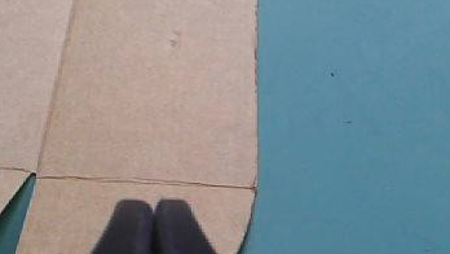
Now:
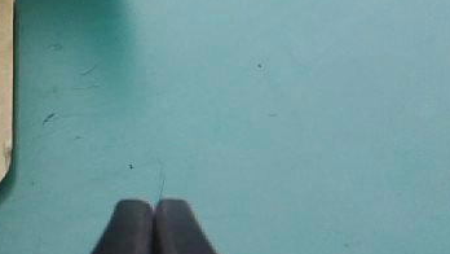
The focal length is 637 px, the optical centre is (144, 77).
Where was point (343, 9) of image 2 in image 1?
[416, 19]
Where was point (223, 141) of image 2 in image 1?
[297, 148]
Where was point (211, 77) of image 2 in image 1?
[283, 86]
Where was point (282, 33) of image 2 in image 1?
[354, 42]
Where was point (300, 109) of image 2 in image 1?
[375, 116]
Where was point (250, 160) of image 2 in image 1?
[325, 165]
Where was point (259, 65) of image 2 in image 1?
[331, 74]
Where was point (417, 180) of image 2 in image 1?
out of view
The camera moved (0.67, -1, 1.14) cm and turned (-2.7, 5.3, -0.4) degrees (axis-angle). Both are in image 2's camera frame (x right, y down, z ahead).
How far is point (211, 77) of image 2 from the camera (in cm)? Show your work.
Match in image 1: (283, 86)
Lens distortion: small
With the camera's turn undone = (283, 86) rotated by (2.7, -5.3, 0.4) degrees = (222, 57)
Parallax in y = 57 - 77 = -20 px
Pixels from centre = 57 - 77 = -20 px
Depth = (focal length * move down - pixels from centre * move ahead) / parallax = (637 * (-1) - (-20) * 1.14) / (-20) = (-637 - (-22.8)) / (-20) = -614.2 / (-20) = 30.7 cm
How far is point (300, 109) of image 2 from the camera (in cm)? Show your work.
Match in image 1: (375, 116)
Lens distortion: small
With the camera's turn undone = (375, 116) rotated by (2.7, -5.3, 0.4) degrees = (310, 87)
Parallax in y = 87 - 109 = -22 px
Pixels from centre = 87 - 77 = 10 px
Depth = (focal length * move down - pixels from centre * move ahead) / parallax = (637 * (-1) - 10 * 1.14) / (-22) = (-637 - 11.4) / (-22) = -648.4 / (-22) = 29.5 cm
